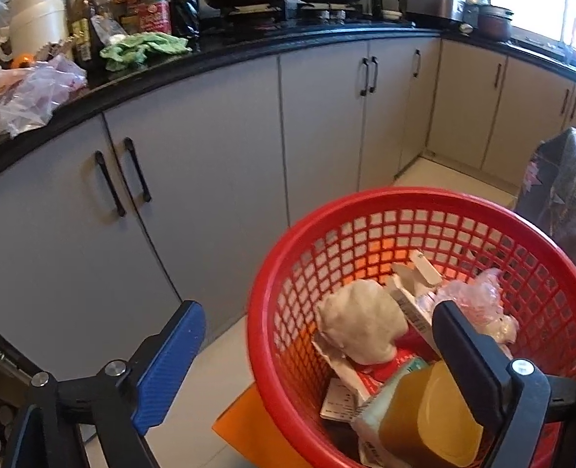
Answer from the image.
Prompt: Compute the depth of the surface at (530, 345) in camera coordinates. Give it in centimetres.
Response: 15.1 centimetres from the camera.

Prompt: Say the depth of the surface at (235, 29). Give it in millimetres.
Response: Depth: 660 millimetres.

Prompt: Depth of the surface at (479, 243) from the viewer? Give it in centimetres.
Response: The surface at (479, 243) sits about 20.0 centimetres away.

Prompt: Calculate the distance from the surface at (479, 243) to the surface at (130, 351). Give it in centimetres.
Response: They're about 73.9 centimetres apart.

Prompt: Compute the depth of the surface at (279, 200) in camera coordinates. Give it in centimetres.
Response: The camera is 81.6 centimetres from the surface at (279, 200).

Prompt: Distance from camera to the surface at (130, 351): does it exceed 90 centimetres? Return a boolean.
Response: false

